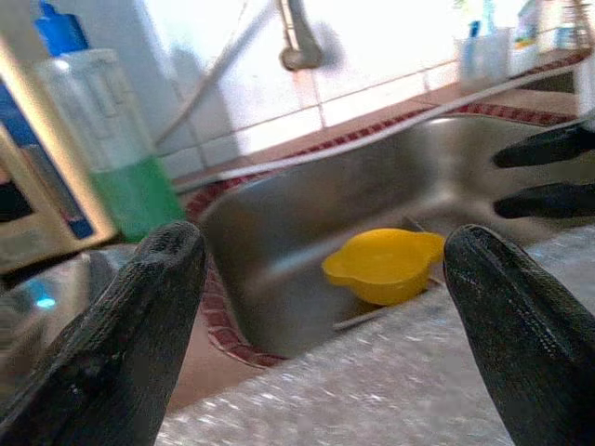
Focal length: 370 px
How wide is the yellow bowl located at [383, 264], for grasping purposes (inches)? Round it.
4 in

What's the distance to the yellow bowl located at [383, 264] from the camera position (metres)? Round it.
0.42 m

